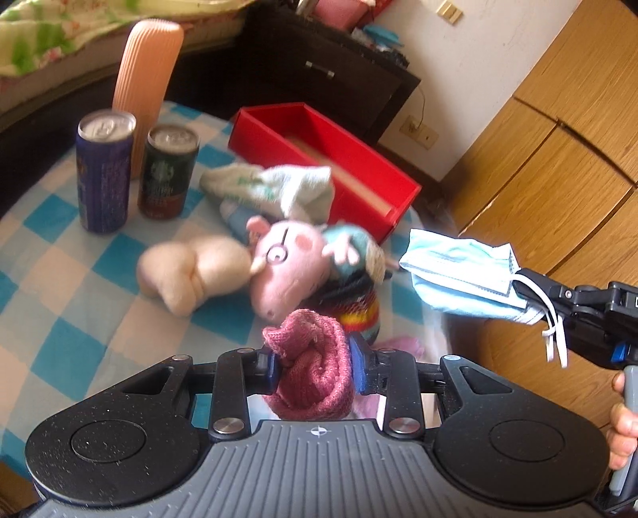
So how much further back is pixel column 394, row 185 than pixel column 154, row 203, then? A rough figure will do. Use a full sentence.
Answer:
Pixel column 394, row 185 sits deeper in the scene than pixel column 154, row 203, by 237 mm.
How far does the camera sit from the ribbed orange vase @ column 148, row 76? A rough figure will do. Use a full sentence.
Answer:
The estimated depth of the ribbed orange vase @ column 148, row 76 from the camera is 202 mm.
please estimate depth for the open red box @ column 347, row 159
A rough figure will do. Use a full sentence.
Answer:
The camera sees the open red box @ column 347, row 159 at a depth of 517 mm.
how far past the cream plush @ column 191, row 271 is the dark cabinet @ column 331, row 72, depth-wise
A rough figure will do. Use a full sentence.
Answer:
The dark cabinet @ column 331, row 72 is farther from the camera than the cream plush @ column 191, row 271 by 500 mm.
What is the depth value of the pink knitted cloth @ column 311, row 367? A rough figure will do. Use a full sentence.
Answer:
Relative to the camera, the pink knitted cloth @ column 311, row 367 sits at a depth of 115 mm.
From where this photo was taken, how far away is the pink pig plush @ column 295, row 259? A rough figure will do. Use a full sentence.
Answer:
From the viewpoint of this photo, the pink pig plush @ column 295, row 259 is 254 mm away.
How far back from the lens is pixel column 522, row 373? A rough figure will do. Use a full sentence.
Answer:
From the lens, pixel column 522, row 373 is about 531 mm away.
